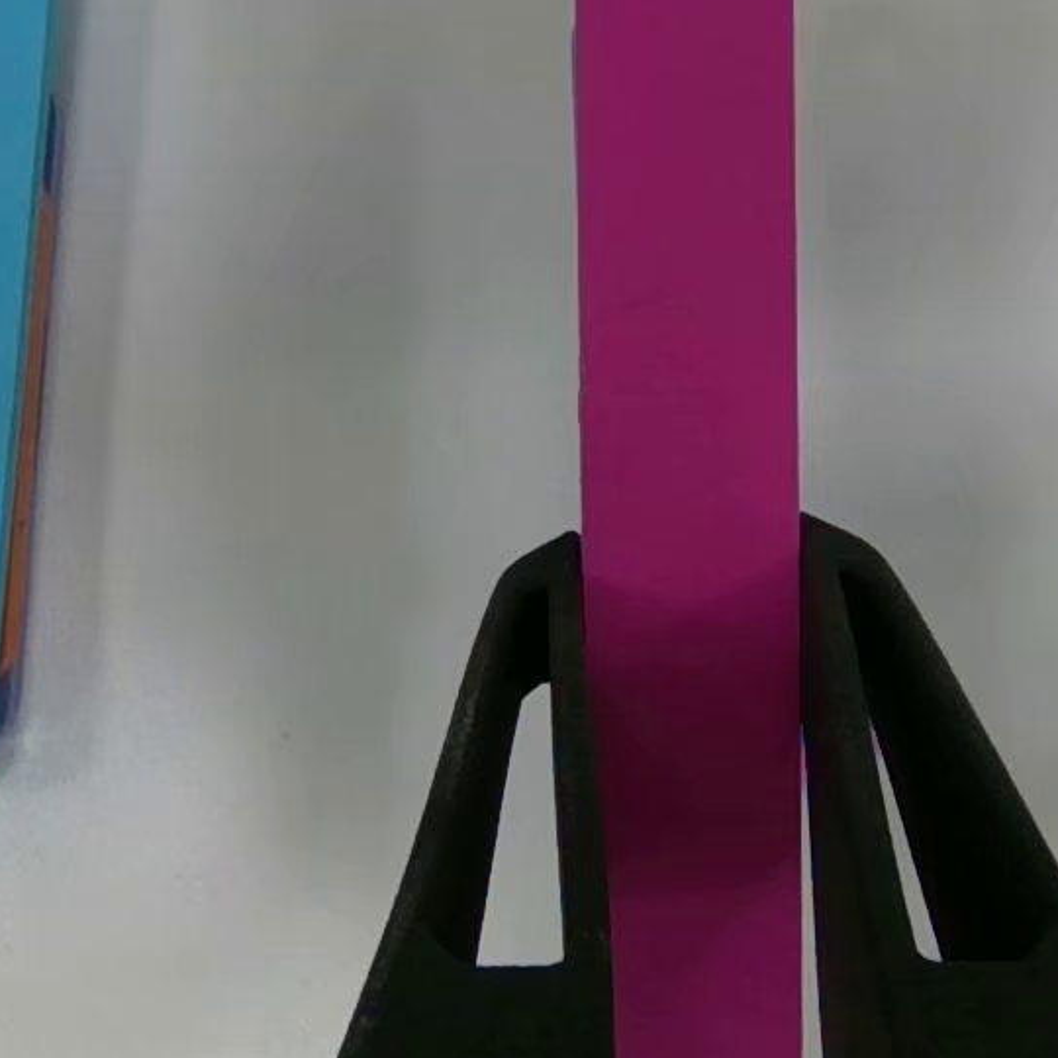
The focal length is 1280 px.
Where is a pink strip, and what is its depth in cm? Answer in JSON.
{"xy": [686, 10], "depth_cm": 11.5}
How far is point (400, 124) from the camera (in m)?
0.16
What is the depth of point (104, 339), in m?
0.16
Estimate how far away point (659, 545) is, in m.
0.12
